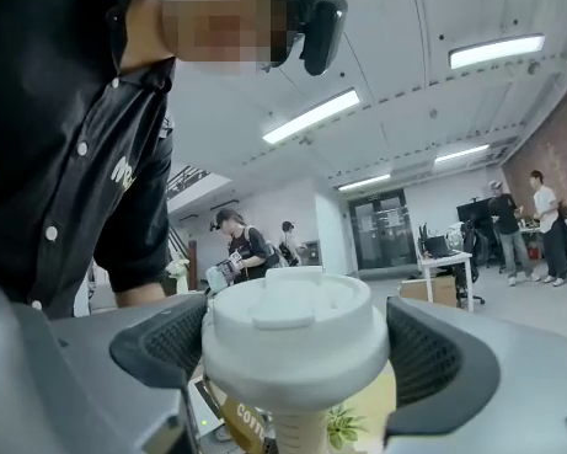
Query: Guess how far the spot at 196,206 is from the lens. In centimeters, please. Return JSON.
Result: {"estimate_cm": 550.8}
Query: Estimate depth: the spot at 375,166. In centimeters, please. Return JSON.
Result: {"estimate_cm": 397.1}
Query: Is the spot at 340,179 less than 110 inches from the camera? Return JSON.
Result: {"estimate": false}
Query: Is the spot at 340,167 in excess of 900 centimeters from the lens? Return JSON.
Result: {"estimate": false}
